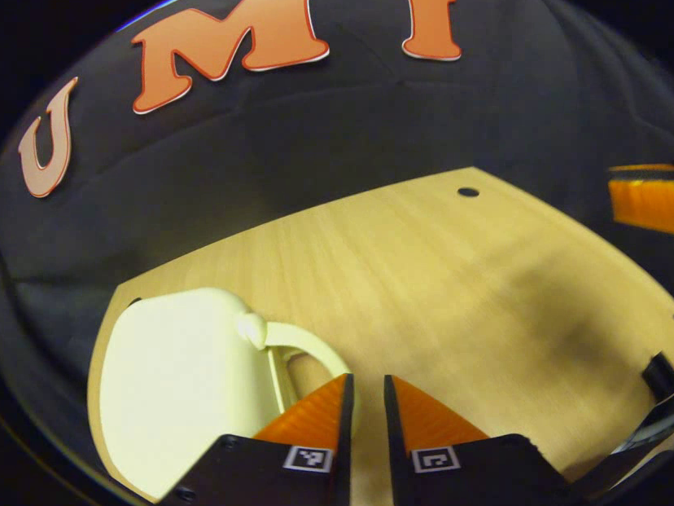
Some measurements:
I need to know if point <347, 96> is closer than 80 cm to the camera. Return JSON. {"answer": true}
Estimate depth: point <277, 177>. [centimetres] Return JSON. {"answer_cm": 49.8}
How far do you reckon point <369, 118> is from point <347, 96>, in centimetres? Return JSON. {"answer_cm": 7.6}
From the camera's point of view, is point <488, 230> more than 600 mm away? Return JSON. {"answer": false}
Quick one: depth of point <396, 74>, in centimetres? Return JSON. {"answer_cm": 40.4}
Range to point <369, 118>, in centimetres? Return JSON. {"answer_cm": 47.2}
